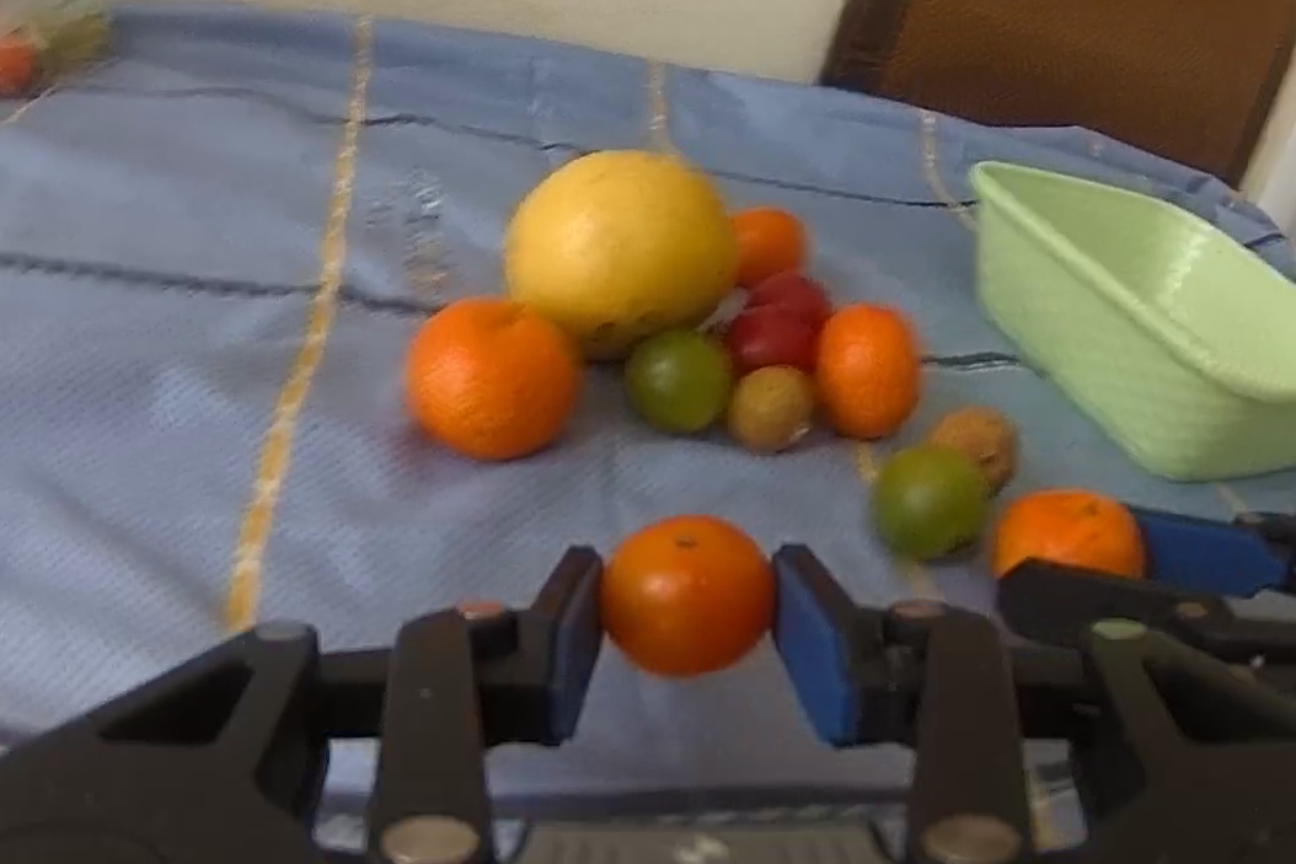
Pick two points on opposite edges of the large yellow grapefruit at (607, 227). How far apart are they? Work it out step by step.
Physical size ≈ 5.1 cm
Opposite edges: (577, 158), (652, 332)
Size in pixels = √((652 − 577)² + (332 − 158)²) = 189 px
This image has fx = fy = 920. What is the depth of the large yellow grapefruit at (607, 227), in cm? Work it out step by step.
Distance = focal length × physical size ÷ size in pixels = 920 × 5.1 ÷ 189 = 24.8 cm
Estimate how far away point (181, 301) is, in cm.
23.2
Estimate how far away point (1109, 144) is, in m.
0.58
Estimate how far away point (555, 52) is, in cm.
46.7
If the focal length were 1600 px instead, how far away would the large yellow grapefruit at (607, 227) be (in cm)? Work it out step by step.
Distance = focal length × physical size ÷ size in pixels = 1600 × 5.1 ÷ 189 = 43.2 cm
